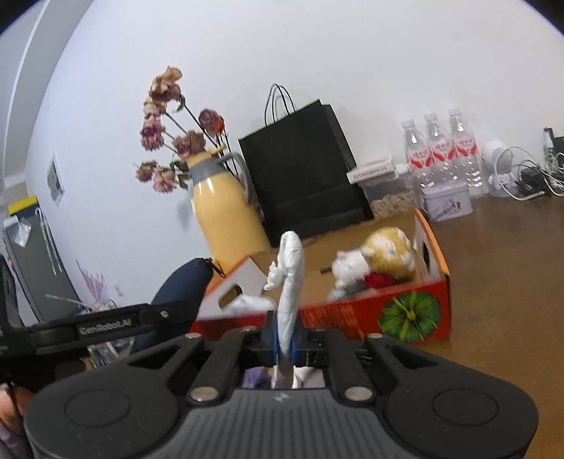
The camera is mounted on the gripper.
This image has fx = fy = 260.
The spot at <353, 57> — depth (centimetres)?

51.6 centimetres

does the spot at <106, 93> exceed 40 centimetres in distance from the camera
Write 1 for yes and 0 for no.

1

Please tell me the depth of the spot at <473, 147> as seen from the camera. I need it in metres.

0.448 metres

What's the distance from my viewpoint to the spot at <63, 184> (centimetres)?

140.9 centimetres

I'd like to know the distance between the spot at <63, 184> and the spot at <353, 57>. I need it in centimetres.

203.7 centimetres

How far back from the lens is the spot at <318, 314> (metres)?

0.238 metres

